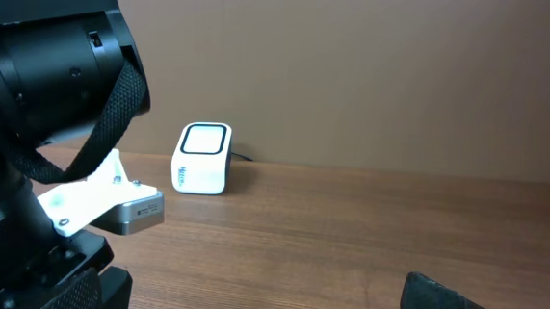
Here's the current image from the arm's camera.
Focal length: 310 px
How far forward is the scanner, measured from the fingertips along where the gripper points in centimeters?
=> 39.6 cm
Is the scanner left or right of the gripper, and by how much in centimeters?
=> left 8.1 cm
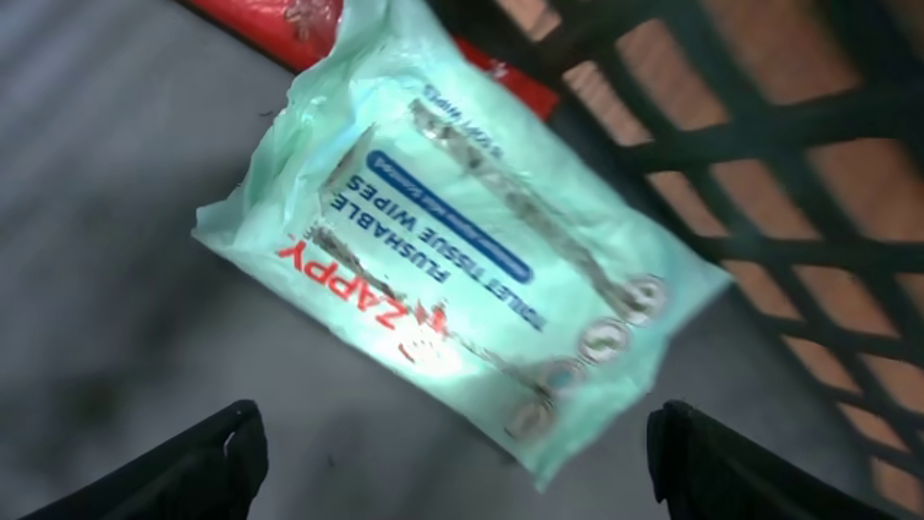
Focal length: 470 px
How far forward is the red packet at [267, 28], measured from the fingertips along where the gripper points in centimeters?
=> 5.7 cm
Is the red packet at [267, 28] left or right of the gripper, and by how much in centimeters?
=> left 4.7 cm
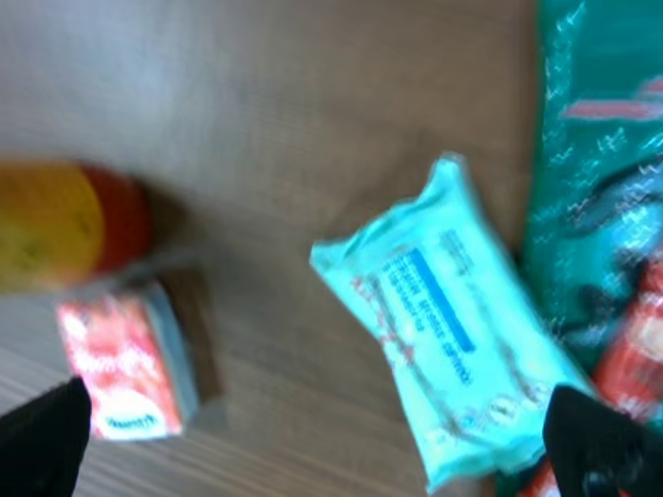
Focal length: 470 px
How far forward is the light-blue packet at [455, 335], measured from the fingertips along where the gripper points in centimeters?
=> 9.0 cm
Is the light-blue packet at [455, 335] left or right of the gripper, and by how much in centimeters?
=> right 5.7 cm
